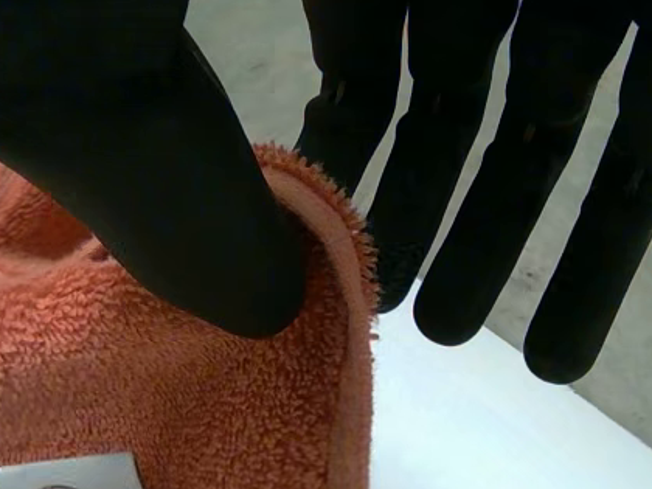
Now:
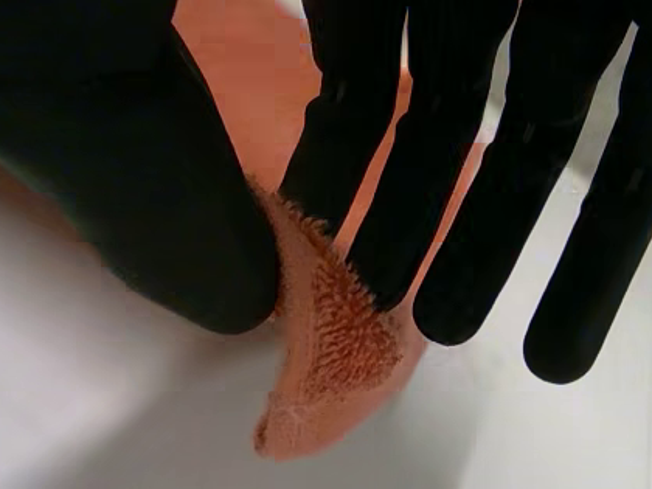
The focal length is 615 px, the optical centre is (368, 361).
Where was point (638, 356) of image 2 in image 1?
out of view
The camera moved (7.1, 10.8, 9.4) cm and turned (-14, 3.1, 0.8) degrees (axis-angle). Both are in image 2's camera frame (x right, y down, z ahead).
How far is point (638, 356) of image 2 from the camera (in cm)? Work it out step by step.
Match in image 1: out of view, so can't triangulate
Depth by eye ≈ 36.7 cm
